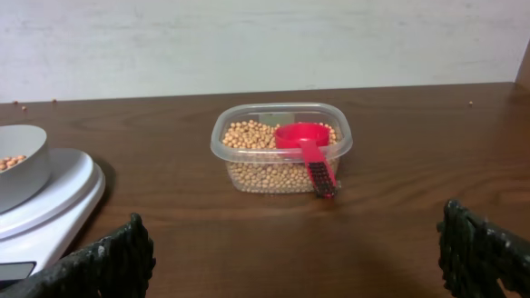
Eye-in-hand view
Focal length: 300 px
Distance the end effector must still advance to come level with the bowl seen at column 24, row 177, in centimetres?
The bowl seen at column 24, row 177 is 16 centimetres ahead.

What is the remaining forward travel for the fingers to reach the red scoop seen at column 297, row 134, in centimetres?
26 centimetres more.

How much does the wrist need to advance for the fingertips to be even with the white scale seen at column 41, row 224, in centimetres?
15 centimetres in the pointing direction.

Can you confirm the bowl seen at column 24, row 177 lies to the right of the end effector? Yes or no?
No.

